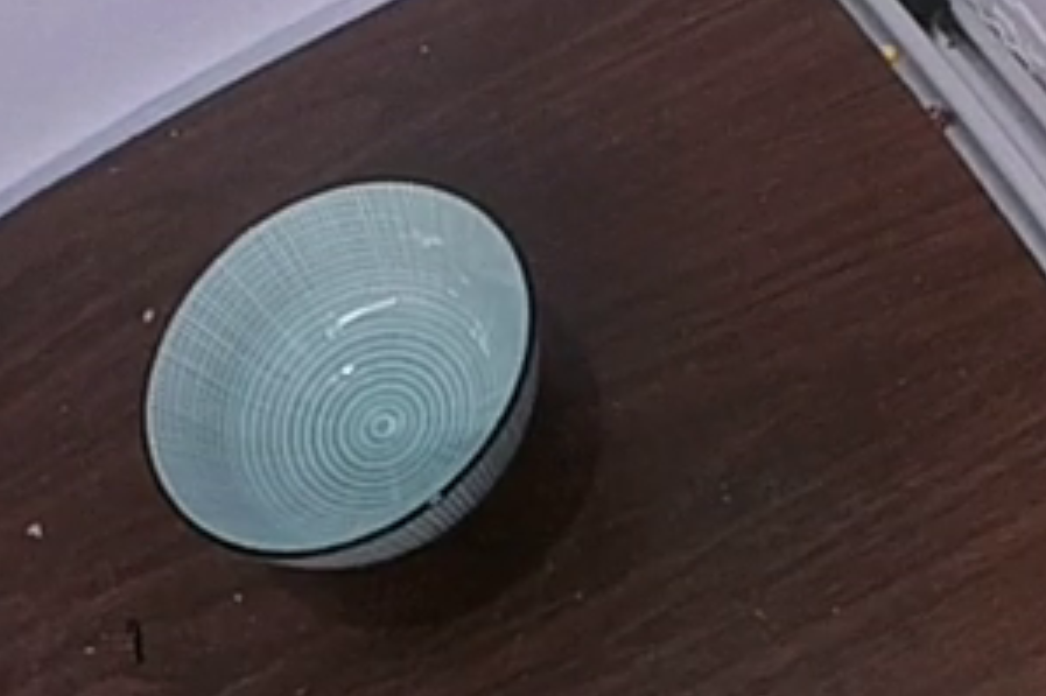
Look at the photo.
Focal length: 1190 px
A grasp on the small pale bowl requires a jaw opening of about 108 millimetres.
The camera depth at the small pale bowl is 334 millimetres.
